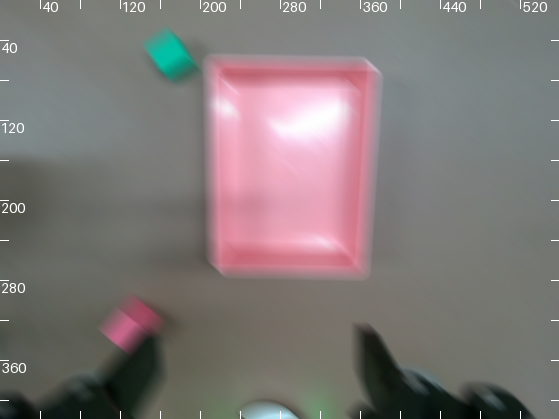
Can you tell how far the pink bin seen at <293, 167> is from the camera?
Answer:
60.6 cm
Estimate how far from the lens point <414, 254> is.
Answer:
63.9 cm
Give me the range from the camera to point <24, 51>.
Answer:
57.0 cm
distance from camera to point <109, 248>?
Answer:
64.1 cm
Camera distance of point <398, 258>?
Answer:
64.1 cm
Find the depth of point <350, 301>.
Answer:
65.9 cm
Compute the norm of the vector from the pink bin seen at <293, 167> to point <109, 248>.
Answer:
38.1 cm
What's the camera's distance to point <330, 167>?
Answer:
60.5 cm
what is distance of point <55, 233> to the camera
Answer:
63.5 cm
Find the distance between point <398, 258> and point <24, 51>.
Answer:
75.4 cm
